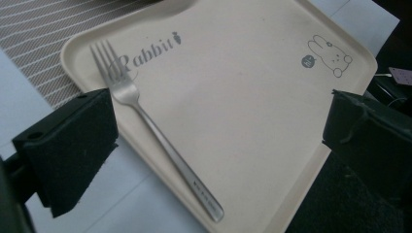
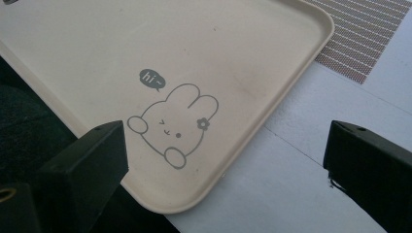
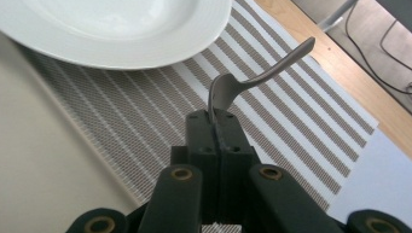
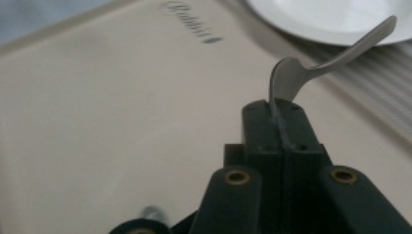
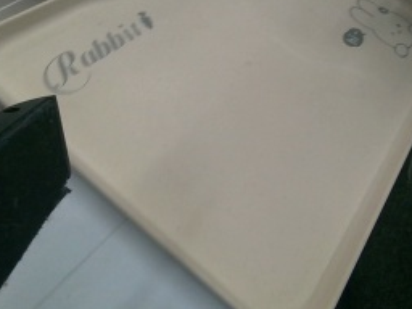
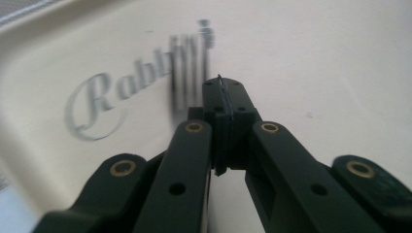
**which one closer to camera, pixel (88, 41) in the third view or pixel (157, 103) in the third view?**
pixel (88, 41) in the third view

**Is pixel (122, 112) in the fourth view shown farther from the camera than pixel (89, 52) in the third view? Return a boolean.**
true

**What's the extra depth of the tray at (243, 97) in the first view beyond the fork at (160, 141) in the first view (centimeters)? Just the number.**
5.0

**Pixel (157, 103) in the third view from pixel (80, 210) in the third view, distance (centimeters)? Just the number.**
9.0

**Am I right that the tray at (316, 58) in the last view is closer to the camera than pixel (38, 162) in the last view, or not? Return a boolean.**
false

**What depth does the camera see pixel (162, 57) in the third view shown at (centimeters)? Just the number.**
17.9

